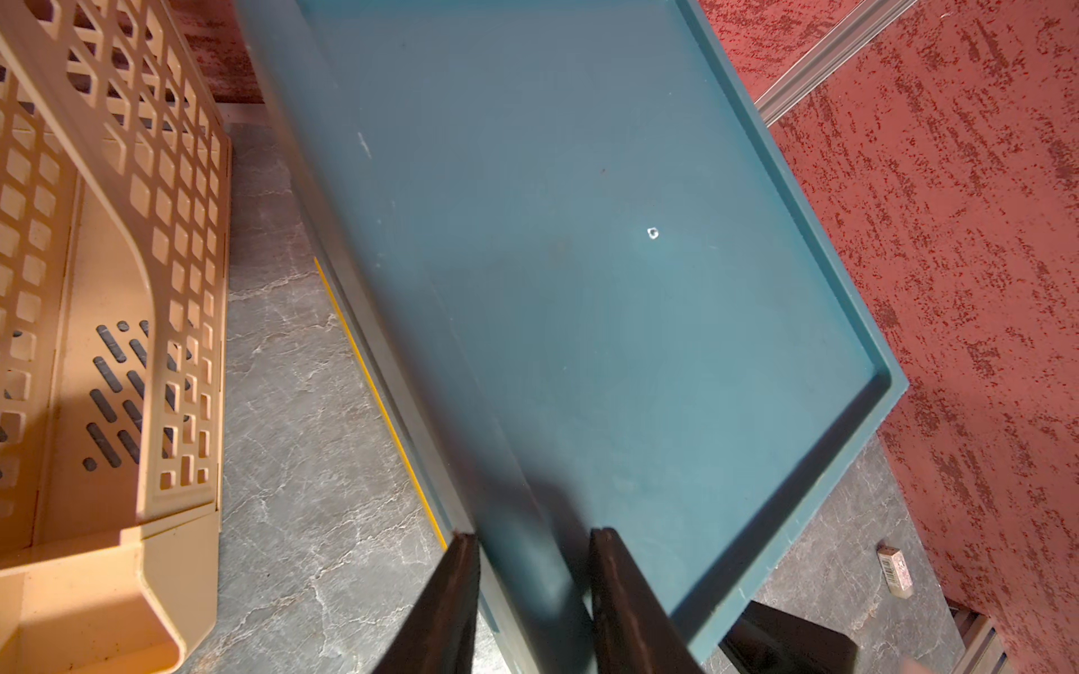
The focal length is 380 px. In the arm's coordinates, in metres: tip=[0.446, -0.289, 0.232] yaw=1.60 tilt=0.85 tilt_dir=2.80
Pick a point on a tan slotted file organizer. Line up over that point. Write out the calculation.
Tan slotted file organizer: pixel (117, 292)
Going straight down, the gripper lands at: (535, 548)
Error right in the image ≈ -0.208 m
Error up in the image ≈ 0.121 m
Image right, in the arm's axes = (cos(yaw), sin(yaw)) = (cos(1.60), sin(1.60)) = (-0.029, 1.000)
Image up, in the arm's axes = (-sin(yaw), cos(yaw)) = (-1.000, -0.029)
Move = error right × image right + error up × image up = -0.208 × (-0.029, 1.000) + 0.121 × (-1.000, -0.029) = (-0.115, -0.212) m
New position = tip + move = (0.446, -0.289) + (-0.115, -0.212) = (0.331, -0.501) m
Length of the move = √((-0.115)² + (-0.212)²) = 0.241 m
Lined up before moving (within 0.02 m)? 0.241 ≥ 0.02, so no
